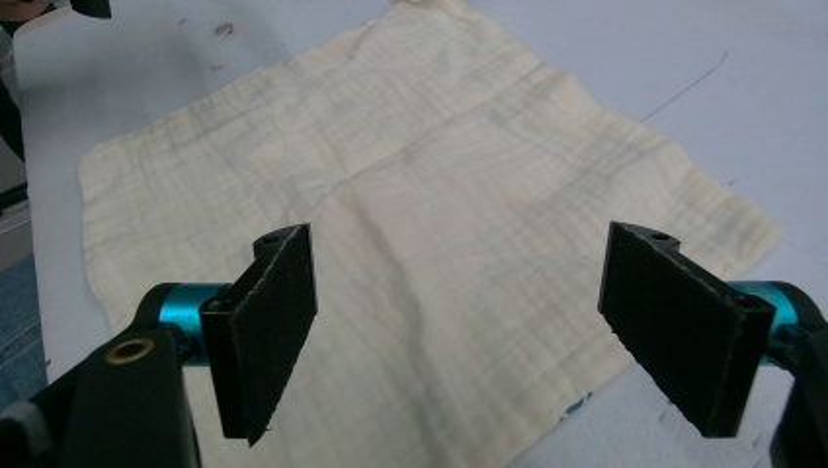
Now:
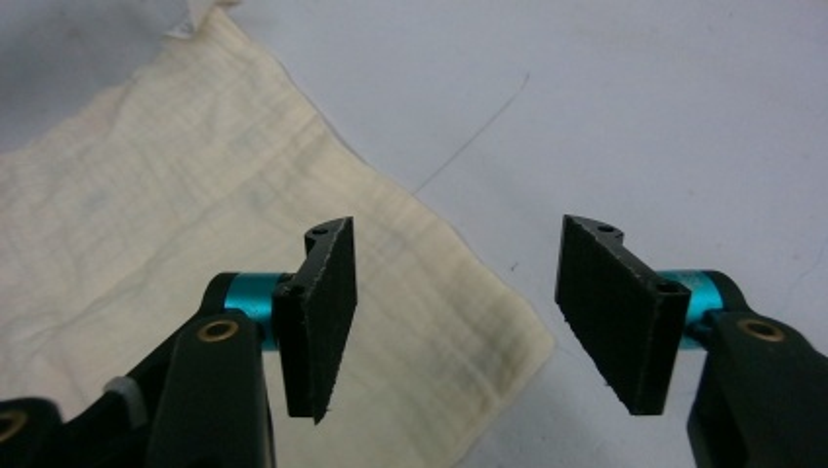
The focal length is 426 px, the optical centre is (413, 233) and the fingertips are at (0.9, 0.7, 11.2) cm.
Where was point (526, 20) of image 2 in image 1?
[719, 15]
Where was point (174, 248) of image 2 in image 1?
[431, 139]
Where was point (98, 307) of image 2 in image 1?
[369, 172]
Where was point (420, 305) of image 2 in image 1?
[658, 196]
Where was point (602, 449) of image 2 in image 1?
out of view
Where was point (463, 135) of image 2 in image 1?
[673, 89]
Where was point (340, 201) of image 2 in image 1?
[574, 122]
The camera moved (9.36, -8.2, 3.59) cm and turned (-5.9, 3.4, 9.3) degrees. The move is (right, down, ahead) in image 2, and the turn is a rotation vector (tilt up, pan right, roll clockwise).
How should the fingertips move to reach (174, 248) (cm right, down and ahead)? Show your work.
Match in image 1: (431, 139)
Lens distortion: small
Corrected for the turn = (431, 139) rotated by (5.9, -3.4, -9.3) degrees = (386, 92)
Shift in x = 386 - 174 = 212 px
Pixels from centre = 386 - 413 = -27 px
Depth = (focal length * move right - pixels from centre * move ahead) / shift = (426 * 9.36 - (-27) * 3.59) / 212 = (3987.36 - (-96.93)) / 212 = 4084.29 / 212 = 19.3 cm
Right of the camera = (x - centre x) * depth / focal length = (174 - 413) * 19.3 / 426 = -10.8 cm
Down from the camera = (y - centre y) * depth / focal length = (248 - 233) * 19.3 / 426 = 0.7 cm
Offset = (right, down, depth) - fingertips = (-10.8, 0.7, 19.3) - (0.9, 0.7, 11.2) = (-11.7, 0.0, 8.1) cm
Would closing now pinch that exact spot? no
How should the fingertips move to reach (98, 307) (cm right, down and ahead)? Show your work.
Match in image 1: (369, 172)
Lens distortion: small
Corrected for the turn = (369, 172) rotated by (5.9, -3.4, -9.3) degrees = (329, 136)
Shift in x = 329 - 98 = 231 px
Pixels from centre = 329 - 413 = -84 px
Depth = (focal length * move right - pixels from centre * move ahead) / shift = (426 * 9.36 - (-84) * 3.59) / 231 = (3987.36 - (-301.56)) / 231 = 4288.92 / 231 = 18.6 cm
Right of the camera: about -13.9 cm
Down from the camera: about 3.3 cm
Offset = (right, down, depth) - fingertips = (-13.9, 3.3, 18.6) - (0.9, 0.7, 11.2) = (-14.8, 2.6, 7.4) cm
Would closing now pinch that exact spot? no
